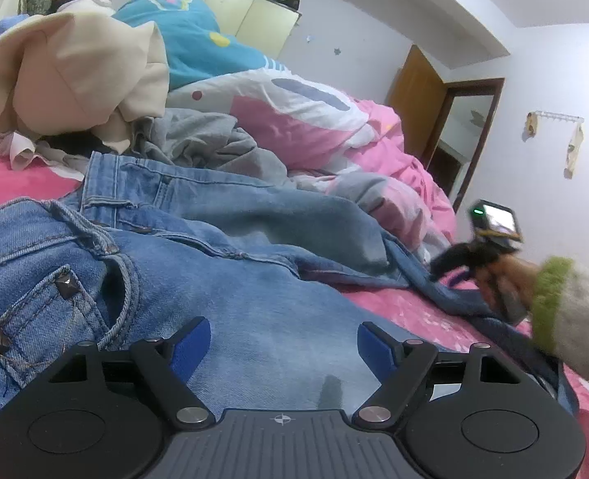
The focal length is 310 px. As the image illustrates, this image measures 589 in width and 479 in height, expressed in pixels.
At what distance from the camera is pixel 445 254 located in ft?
1.483

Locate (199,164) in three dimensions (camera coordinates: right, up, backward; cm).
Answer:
(-16.3, 13.2, -50.9)

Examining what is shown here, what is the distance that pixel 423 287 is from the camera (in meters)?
0.456

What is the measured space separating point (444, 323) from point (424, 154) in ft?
9.180

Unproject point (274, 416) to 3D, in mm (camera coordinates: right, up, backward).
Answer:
(-4, -40, -61)

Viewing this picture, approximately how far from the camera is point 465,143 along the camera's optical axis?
2336mm

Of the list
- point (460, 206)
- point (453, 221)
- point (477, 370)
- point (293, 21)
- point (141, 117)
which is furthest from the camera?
point (460, 206)

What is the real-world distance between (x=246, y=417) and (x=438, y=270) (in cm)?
47.6

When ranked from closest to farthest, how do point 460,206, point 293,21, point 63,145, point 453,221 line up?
1. point 63,145
2. point 453,221
3. point 293,21
4. point 460,206

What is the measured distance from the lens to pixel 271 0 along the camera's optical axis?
1.753 meters

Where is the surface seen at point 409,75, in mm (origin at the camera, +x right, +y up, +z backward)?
(976, 1390, -2222)

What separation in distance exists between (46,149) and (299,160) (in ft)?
1.644

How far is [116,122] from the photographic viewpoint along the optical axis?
378mm

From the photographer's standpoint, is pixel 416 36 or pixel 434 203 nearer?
pixel 434 203

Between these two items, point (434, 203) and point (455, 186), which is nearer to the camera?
point (434, 203)

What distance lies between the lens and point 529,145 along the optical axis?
1585 millimetres

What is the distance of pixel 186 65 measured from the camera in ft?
1.779

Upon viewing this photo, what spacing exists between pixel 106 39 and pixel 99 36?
1.2cm

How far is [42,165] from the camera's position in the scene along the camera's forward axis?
0.299 meters

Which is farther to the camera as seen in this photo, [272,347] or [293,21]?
[293,21]

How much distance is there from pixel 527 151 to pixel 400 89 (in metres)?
1.144

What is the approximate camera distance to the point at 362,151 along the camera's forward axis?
31.86 inches

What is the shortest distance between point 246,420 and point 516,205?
7.076 ft
